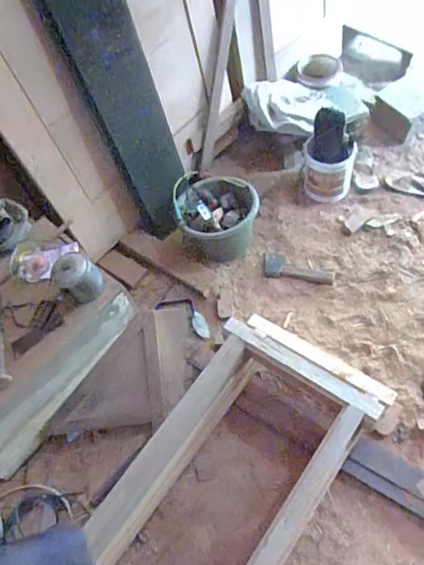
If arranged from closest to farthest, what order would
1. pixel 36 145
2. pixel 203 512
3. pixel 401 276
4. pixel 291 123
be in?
1. pixel 203 512
2. pixel 36 145
3. pixel 401 276
4. pixel 291 123

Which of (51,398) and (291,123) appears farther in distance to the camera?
(291,123)

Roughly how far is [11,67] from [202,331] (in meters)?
0.952

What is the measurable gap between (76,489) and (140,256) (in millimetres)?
863

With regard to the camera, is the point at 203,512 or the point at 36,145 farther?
the point at 36,145

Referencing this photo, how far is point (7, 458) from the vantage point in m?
1.363

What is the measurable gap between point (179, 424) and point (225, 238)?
0.737 m

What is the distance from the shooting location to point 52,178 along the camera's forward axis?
1.641 metres

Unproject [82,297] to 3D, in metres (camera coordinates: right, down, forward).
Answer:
(-0.364, 0.046, 1.332)

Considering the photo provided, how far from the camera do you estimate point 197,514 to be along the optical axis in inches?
52.14

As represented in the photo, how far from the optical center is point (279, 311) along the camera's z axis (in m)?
1.664

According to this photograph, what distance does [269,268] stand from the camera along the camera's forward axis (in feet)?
5.739

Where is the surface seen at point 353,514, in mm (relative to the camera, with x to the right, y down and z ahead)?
(396, 647, 1247)

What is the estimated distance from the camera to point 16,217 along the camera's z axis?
5.017ft

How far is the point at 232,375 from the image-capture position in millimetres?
1321

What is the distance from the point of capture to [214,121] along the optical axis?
2072 millimetres

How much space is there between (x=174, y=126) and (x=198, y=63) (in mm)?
258

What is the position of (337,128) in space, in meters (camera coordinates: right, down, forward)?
(0.493, -0.599, 1.846)

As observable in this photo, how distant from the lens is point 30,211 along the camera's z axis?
5.247 ft

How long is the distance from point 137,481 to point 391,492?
27.64 inches

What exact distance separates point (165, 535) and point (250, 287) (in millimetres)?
867

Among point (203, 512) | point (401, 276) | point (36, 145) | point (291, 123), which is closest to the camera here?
point (203, 512)

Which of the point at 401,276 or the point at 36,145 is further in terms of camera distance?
the point at 401,276
